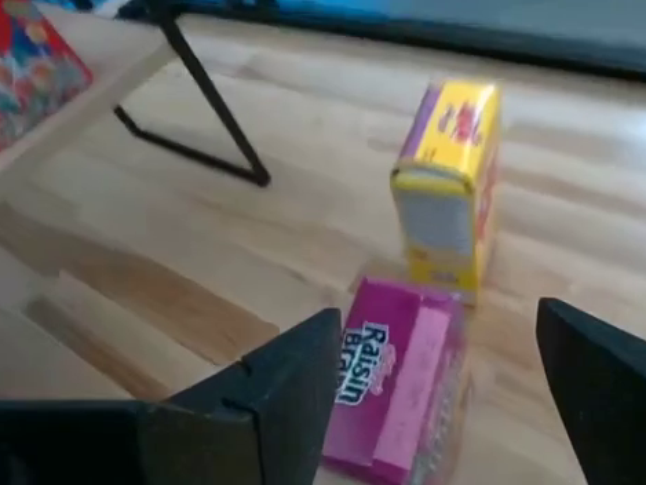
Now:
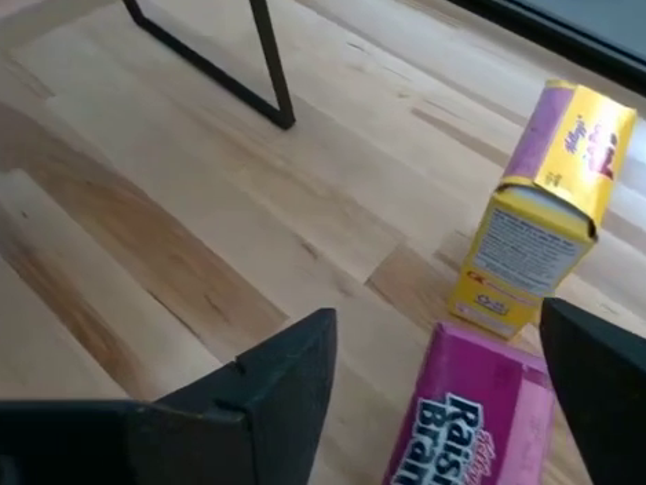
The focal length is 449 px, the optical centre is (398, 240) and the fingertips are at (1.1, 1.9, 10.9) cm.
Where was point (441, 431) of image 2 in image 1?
[357, 349]
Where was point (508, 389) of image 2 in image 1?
[408, 312]
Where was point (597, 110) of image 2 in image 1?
[464, 94]
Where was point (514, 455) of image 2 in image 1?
[411, 359]
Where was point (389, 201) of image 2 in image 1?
[359, 221]
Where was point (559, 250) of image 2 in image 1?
[456, 209]
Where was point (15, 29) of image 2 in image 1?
[28, 161]
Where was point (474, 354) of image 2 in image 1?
[385, 294]
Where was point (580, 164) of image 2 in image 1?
[450, 138]
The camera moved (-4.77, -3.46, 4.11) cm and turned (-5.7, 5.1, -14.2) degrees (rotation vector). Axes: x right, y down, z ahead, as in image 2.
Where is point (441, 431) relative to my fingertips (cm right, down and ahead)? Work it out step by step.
In image 1: (357, 349)
Lens distortion: small
With the camera's turn undone = (357, 349) rotated by (5.7, -5.1, 14.2) degrees = (298, 286)
Disparity in y = 286 - 431 = -145 px
Pixels from centre = 286 - 240 = 46 px
Depth = (focal length * move down - pixels from centre * move ahead) / disparity = (449 * (-3.46) - 46 * 4.11) / (-145) = (-1553.54 - 189.06) / (-145) = -1742.6 / (-145) = 12.0 cm
Right of the camera = (x - centre x) * depth / focal length = (441 - 398) * 12.0 / 449 = 1.1 cm
Down from the camera = (y - centre y) * depth / focal length = (431 - 240) * 12.0 / 449 = 5.1 cm
Offset = (right, down, depth) - fingertips = (1.1, 5.1, 12.0) - (1.1, 1.9, 10.9) = (0.0, 3.2, 1.1) cm
Between the fingers? no
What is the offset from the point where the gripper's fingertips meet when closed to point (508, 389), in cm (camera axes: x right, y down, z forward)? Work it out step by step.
In image 1: (408, 312)
Lens distortion: small
With the camera's turn undone = (408, 312) rotated by (5.7, -5.1, 14.2) degrees = (356, 263)
Disparity in x = 356 - 508 = -152 px
Pixels from centre = 356 - 398 = -42 px
Depth = (focal length * move right - pixels from centre * move ahead) / disparity = (449 * (-4.77) - (-42) * 4.11) / (-152) = (-2141.73 - (-172.62)) / (-152) = -1969.11 / (-152) = 13.0 cm
Right of the camera = (x - centre x) * depth / focal length = (508 - 398) * 13.0 / 449 = 3.2 cm
Down from the camera = (y - centre y) * depth / focal length = (389 - 240) * 13.0 / 449 = 4.3 cm
Offset = (right, down, depth) - fingertips = (3.2, 4.3, 13.0) - (1.1, 1.9, 10.9) = (2.1, 2.4, 2.1) cm
Between the fingers? no
